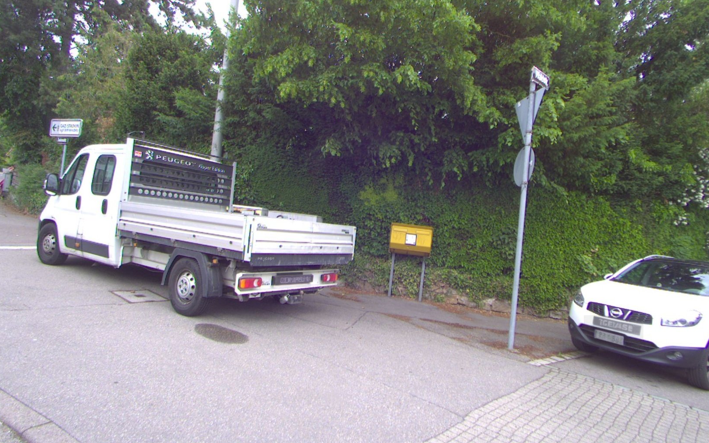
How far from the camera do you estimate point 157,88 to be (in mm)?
10664

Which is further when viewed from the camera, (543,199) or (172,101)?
(172,101)

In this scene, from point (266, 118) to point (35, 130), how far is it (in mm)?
13736

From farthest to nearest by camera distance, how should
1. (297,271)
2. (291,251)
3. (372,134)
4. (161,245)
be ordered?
(372,134), (297,271), (161,245), (291,251)

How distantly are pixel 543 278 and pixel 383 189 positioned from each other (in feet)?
12.3

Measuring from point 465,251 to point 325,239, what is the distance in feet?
13.1

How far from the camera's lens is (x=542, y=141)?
7653mm

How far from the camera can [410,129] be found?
8.10 m

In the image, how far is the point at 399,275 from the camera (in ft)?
29.7

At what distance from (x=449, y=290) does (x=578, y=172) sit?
341 centimetres

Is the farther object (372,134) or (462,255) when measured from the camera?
(462,255)

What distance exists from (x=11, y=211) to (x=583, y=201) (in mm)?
18576

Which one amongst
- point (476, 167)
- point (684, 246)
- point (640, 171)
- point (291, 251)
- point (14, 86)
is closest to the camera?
point (291, 251)

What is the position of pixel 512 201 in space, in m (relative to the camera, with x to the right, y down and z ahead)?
(3.29, -0.41, 8.79)

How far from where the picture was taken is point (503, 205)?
347 inches

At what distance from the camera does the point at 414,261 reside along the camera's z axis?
9.04m

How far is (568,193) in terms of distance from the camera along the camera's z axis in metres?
7.83

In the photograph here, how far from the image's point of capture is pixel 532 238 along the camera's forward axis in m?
8.66

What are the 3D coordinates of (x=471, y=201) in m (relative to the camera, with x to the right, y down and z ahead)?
(2.45, -0.39, 8.86)

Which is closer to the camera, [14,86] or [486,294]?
[486,294]

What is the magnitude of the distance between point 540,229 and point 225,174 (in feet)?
20.7

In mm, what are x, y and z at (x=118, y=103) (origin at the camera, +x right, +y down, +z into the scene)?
(-6124, -2953, 11389)

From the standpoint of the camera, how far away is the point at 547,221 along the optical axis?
8.70 meters
